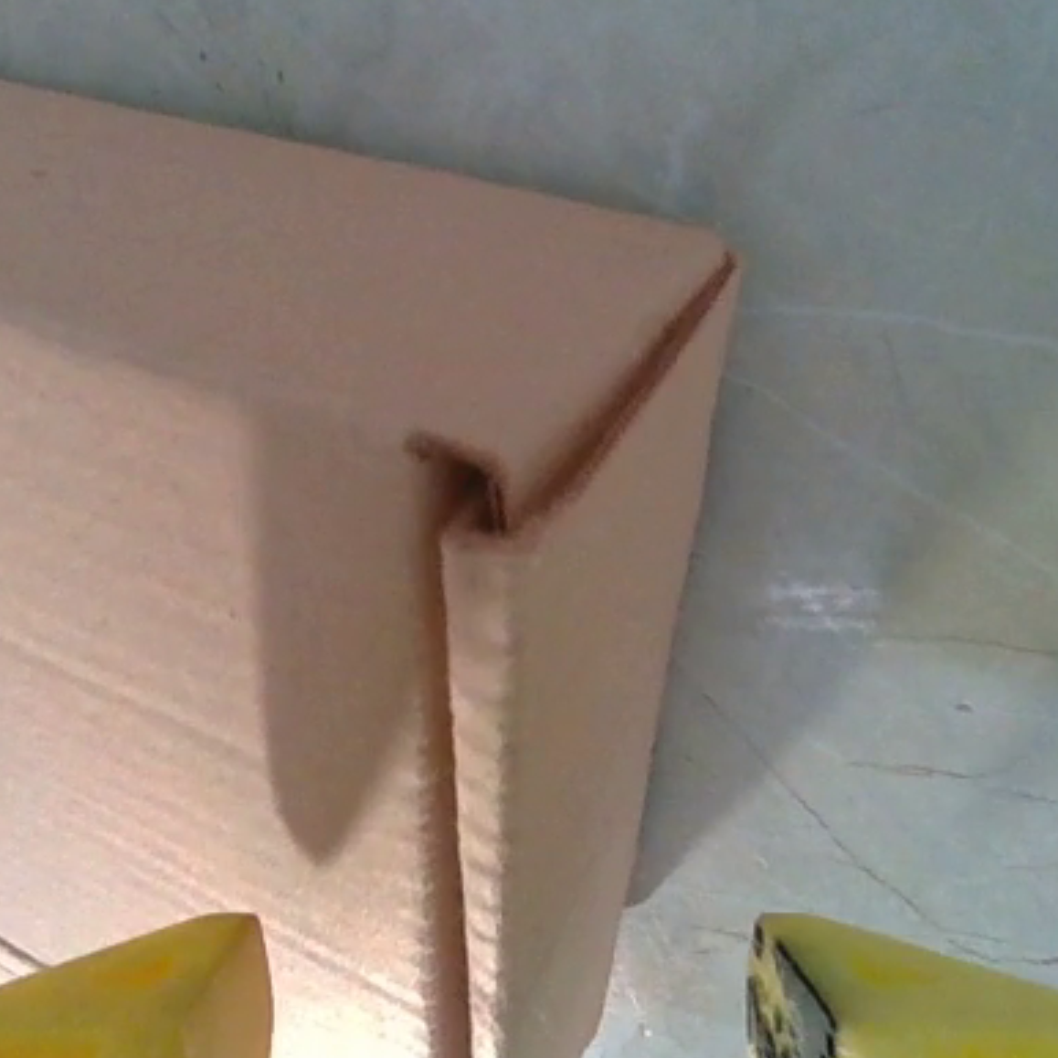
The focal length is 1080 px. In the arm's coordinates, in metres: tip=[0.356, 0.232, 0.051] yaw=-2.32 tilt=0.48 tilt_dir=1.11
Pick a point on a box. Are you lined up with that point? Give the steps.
Box: at (163, 519)
Where the gripper would land: (520, 946)
Offset right in the picture ≈ -0.027 m
Offset up in the picture ≈ 0.041 m
Picture right, in the arm's axes = (cos(yaw), sin(yaw)) = (cos(-2.32), sin(-2.32)) = (-0.681, -0.732)
Picture up, in the arm's axes = (-sin(yaw), cos(yaw)) = (0.732, -0.681)
Move = offset right × picture right + offset up × picture up = -0.027 × (-0.681, -0.732) + 0.041 × (0.732, -0.681) = (0.048, -0.008) m
Target = tip + move = (0.356, 0.232) + (0.048, -0.008) = (0.404, 0.224) m
Length of the move = √(0.048² + (-0.008)²) = 0.049 m
Lined up (within 0.02 m)? 0.049 ≥ 0.02, so no
